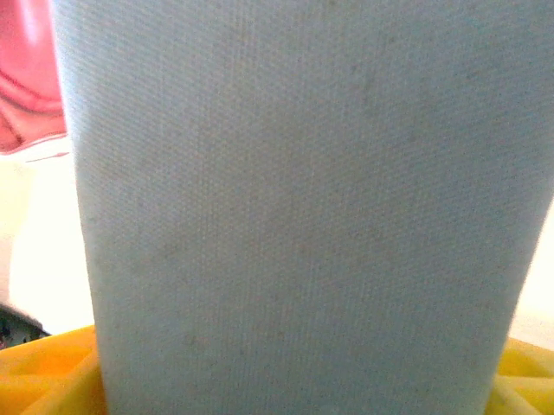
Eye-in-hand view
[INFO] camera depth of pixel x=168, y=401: 6.0 cm
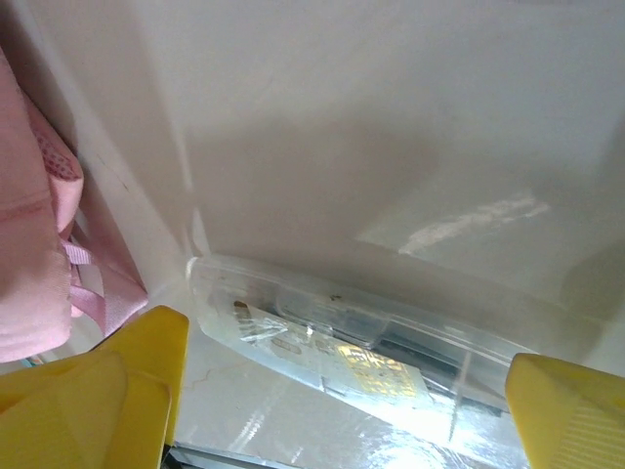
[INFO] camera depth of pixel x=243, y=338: 17.7 cm
